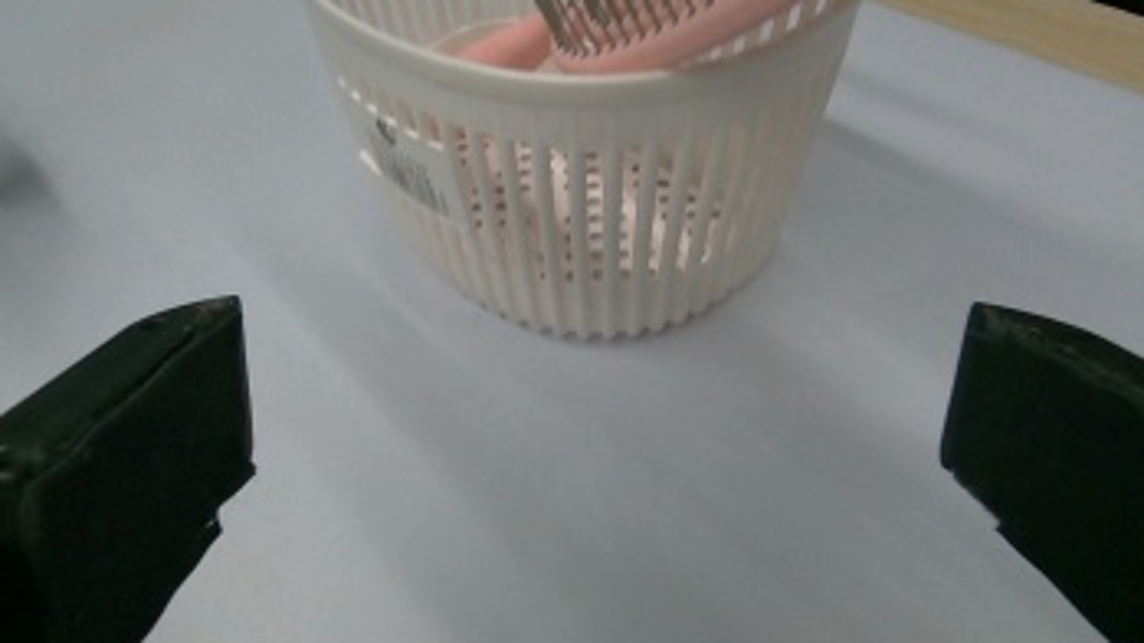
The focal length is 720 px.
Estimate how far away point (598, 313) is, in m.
0.21
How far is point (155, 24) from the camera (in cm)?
36.8
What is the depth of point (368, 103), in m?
0.18
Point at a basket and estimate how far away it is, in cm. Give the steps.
Pixel: (588, 191)
Endpoints: (307, 1), (798, 175)
Span in pixels = √((798 - 307)² + (175 - 1)²) = 521 px
Physical span ≈ 13.3 cm
Distance from the camera = focal length · physical span / span in pixels = 720 · 13.3 / 521 = 18.4 cm
